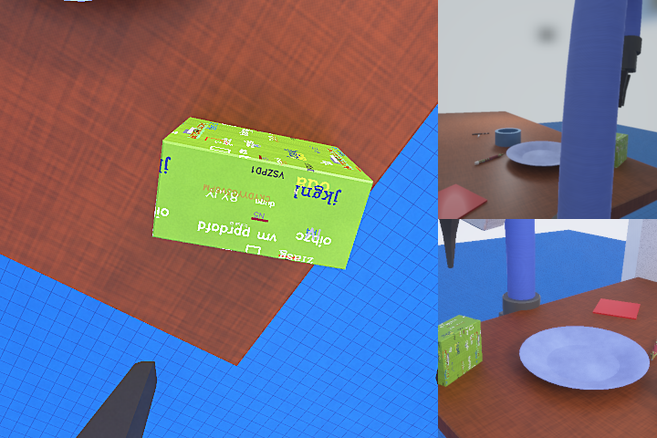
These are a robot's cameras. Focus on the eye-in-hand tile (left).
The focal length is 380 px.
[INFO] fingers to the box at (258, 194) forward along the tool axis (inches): 3.3
